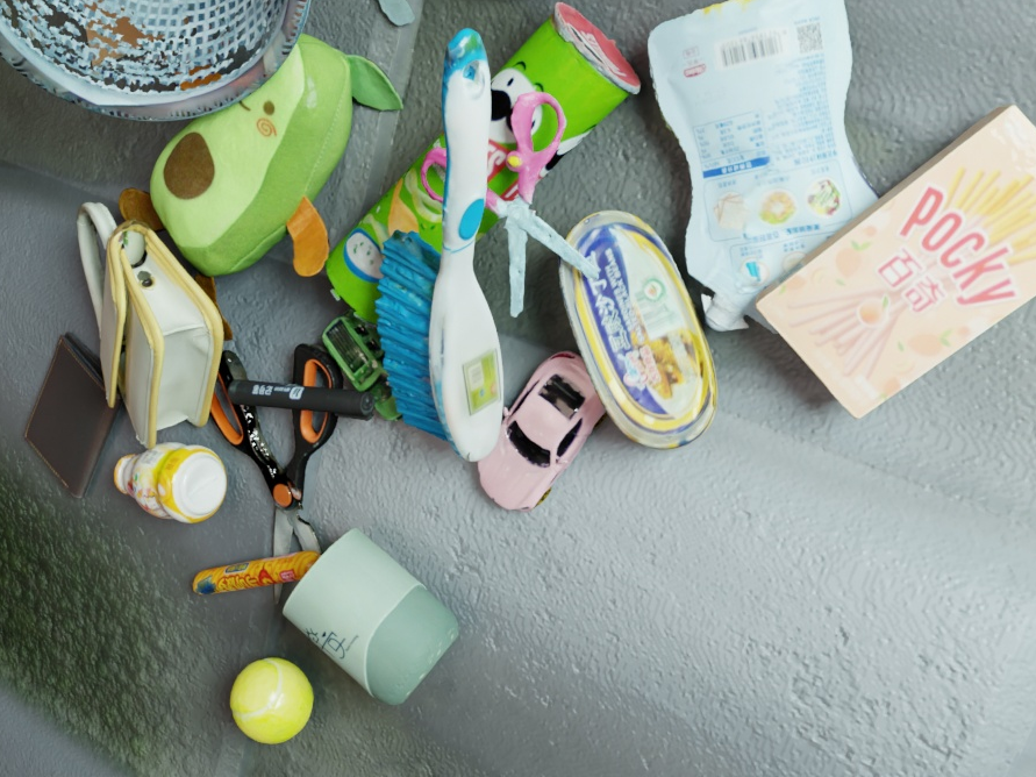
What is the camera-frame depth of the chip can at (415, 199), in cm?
69.4
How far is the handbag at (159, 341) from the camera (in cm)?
84.5
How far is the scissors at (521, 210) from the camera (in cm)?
63.7
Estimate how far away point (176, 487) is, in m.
0.85
